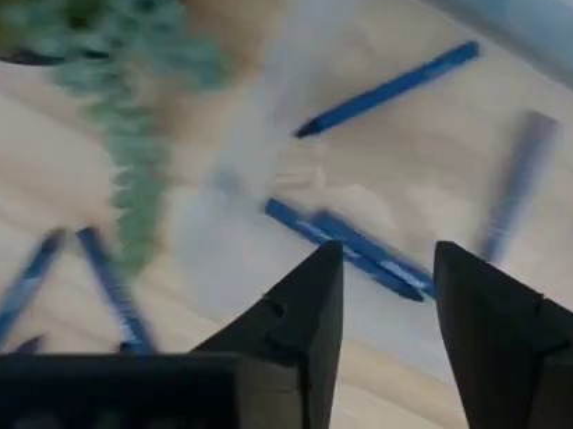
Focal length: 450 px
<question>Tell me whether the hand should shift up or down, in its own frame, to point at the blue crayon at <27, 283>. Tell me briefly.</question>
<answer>Go down.</answer>
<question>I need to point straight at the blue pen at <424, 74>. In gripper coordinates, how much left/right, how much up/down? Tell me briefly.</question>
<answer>Go 2.2 cm to the right and 2.9 cm up.</answer>
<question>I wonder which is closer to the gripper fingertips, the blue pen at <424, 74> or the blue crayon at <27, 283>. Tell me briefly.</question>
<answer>The blue pen is nearer.</answer>
